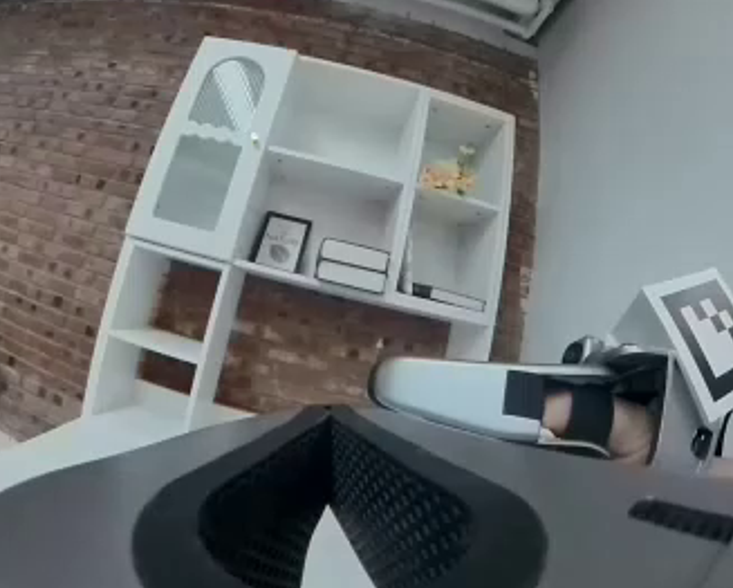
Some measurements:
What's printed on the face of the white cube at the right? It has a black-and-white square fiducial-style marker with a thick black border.
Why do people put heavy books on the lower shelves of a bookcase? Keeping the weight low makes the bookcase less likely to tip over.
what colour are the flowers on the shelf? Yellow-orange
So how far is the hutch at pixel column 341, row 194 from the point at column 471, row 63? about 935 millimetres
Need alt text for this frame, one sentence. A tilted wrist-camera view of a white shelving unit with a few decorations, with gripper hardware in the foreground.
